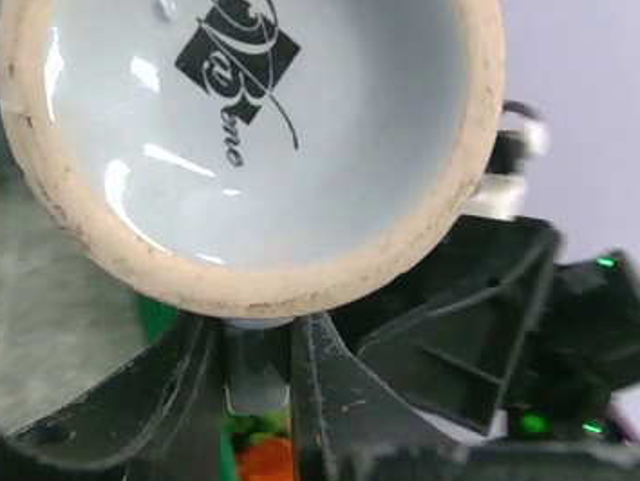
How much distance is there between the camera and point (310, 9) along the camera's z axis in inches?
3.46

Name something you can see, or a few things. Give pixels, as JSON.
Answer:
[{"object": "unglazed foot ring", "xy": [31, 143]}]

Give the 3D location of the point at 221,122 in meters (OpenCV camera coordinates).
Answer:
(-0.013, -0.015, 0.090)

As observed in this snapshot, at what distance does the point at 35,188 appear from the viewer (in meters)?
0.085

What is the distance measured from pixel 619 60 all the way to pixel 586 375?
0.532 meters

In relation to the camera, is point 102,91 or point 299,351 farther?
point 299,351

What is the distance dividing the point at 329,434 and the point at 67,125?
0.048 metres

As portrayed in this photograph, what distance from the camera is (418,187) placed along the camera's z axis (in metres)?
0.092

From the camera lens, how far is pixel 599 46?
2.673 ft

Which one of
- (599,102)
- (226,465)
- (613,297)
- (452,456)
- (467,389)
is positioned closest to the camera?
(452,456)

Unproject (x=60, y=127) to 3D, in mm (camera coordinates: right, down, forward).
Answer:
(-31, -14, 84)

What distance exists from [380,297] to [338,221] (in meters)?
0.286

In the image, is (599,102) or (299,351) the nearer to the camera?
(299,351)

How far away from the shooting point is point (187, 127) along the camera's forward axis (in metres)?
0.090

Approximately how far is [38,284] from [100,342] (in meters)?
0.075

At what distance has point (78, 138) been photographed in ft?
0.279

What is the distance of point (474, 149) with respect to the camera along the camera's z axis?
9.1 cm

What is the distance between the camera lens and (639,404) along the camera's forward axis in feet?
2.583
